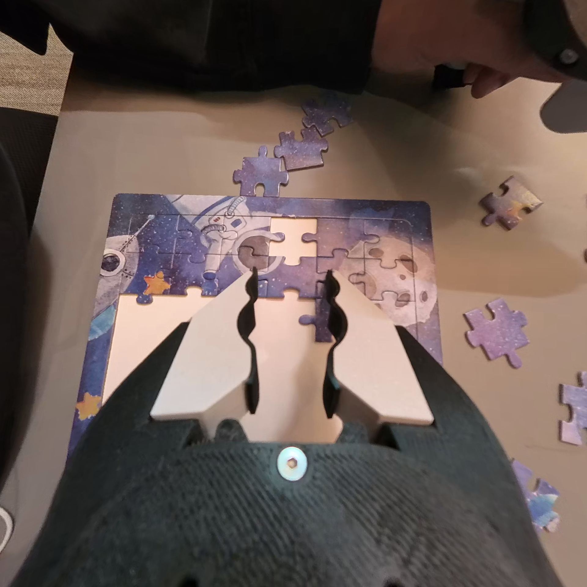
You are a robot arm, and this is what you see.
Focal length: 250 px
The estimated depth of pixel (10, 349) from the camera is 13.9 centimetres.
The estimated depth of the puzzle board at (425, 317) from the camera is 15.4 centimetres.
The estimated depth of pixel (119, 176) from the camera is 17.3 centimetres.
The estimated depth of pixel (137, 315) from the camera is 15.5 centimetres.
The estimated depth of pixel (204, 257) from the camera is 16.2 centimetres.
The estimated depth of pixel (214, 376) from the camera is 7.2 centimetres.
